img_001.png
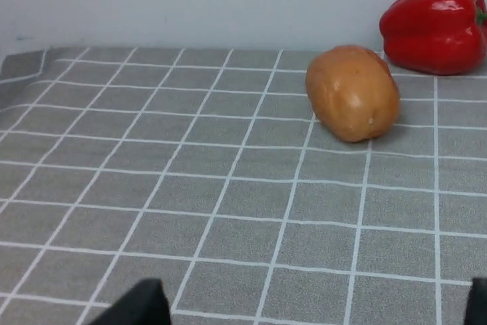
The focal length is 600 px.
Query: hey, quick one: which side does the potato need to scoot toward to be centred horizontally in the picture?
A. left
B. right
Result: A
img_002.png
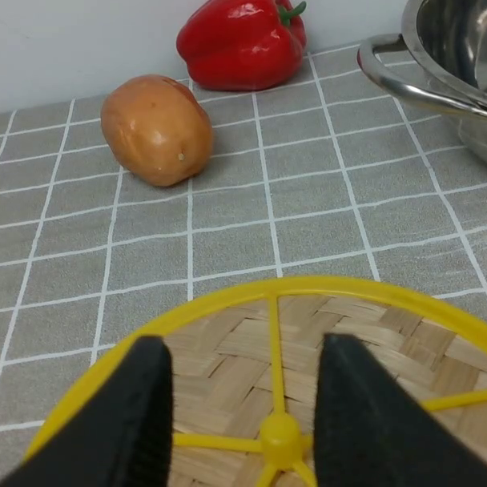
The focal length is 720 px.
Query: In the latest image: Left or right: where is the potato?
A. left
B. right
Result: A
